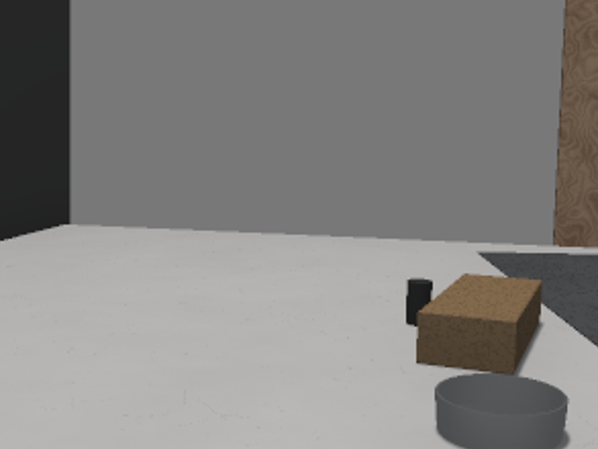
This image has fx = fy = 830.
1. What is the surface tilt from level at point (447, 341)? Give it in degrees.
90
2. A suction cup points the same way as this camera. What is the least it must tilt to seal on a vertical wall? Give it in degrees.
7
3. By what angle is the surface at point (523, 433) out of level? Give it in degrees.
85
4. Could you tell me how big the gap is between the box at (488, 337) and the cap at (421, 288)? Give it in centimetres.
1.3
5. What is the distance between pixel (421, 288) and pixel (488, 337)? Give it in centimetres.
9.4
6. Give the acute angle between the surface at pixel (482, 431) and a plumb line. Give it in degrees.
5
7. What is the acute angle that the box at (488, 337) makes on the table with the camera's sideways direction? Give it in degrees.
68
